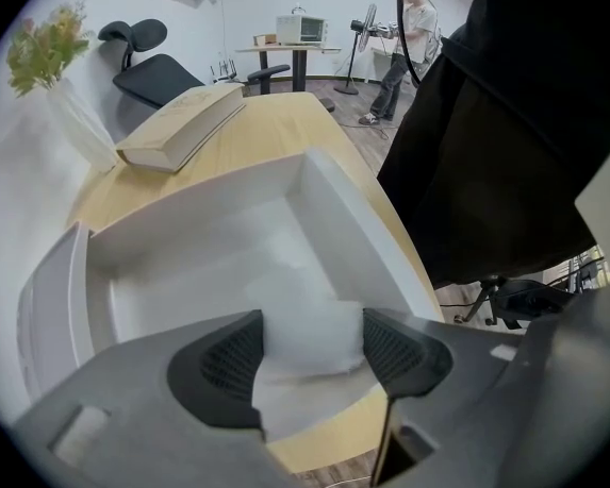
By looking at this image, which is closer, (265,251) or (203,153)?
(265,251)

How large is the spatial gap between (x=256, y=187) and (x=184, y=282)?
11.4 centimetres

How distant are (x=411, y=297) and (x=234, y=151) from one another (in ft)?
0.913

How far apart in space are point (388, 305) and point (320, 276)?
0.064 metres

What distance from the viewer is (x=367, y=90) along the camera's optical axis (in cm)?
195.9

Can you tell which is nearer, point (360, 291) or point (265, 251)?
point (360, 291)

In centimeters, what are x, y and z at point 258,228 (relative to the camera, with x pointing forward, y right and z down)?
(15.8, -4.7, -1.6)

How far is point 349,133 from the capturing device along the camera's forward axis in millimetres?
1358

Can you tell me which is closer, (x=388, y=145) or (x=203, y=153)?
(x=203, y=153)

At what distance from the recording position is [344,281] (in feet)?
0.464

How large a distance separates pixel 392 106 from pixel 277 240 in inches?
89.86

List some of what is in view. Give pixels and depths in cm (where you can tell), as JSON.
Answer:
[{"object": "thick pale book", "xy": [181, 124], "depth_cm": 16.6}, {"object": "person", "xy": [409, 33]}, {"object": "wooden table", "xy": [277, 129], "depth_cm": 23.8}, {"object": "white open box", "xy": [202, 246], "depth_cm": 14.8}]

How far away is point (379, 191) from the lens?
0.659 feet

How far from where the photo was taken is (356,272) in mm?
126

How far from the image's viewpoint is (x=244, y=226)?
15.7 centimetres

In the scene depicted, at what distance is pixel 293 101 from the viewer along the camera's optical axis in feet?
0.925

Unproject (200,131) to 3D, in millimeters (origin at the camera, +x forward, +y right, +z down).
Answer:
(200, -172, -179)

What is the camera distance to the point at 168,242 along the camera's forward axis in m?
0.141
